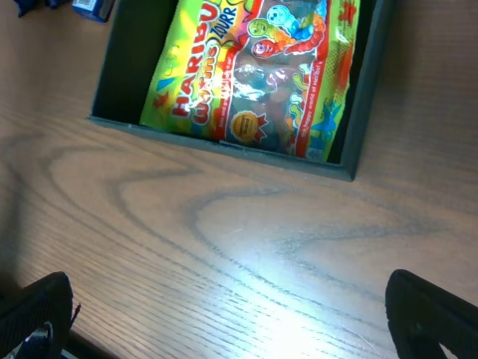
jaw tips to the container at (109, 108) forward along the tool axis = 0.198 meters
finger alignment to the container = 0.098 meters left and 0.012 meters up
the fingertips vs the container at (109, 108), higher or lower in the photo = lower
